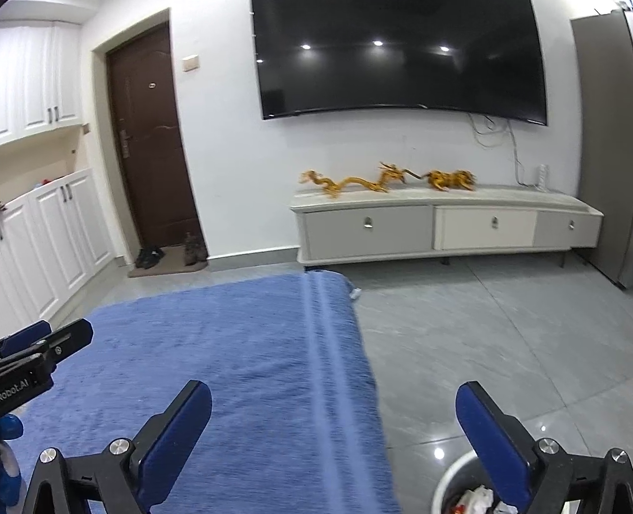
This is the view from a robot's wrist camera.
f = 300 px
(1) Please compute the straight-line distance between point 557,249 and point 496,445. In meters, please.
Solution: around 1.777 m
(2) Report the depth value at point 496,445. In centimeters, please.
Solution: around 6.5 cm
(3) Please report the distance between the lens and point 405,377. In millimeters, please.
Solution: around 852 mm
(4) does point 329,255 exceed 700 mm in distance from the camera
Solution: yep
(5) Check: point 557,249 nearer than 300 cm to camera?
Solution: yep
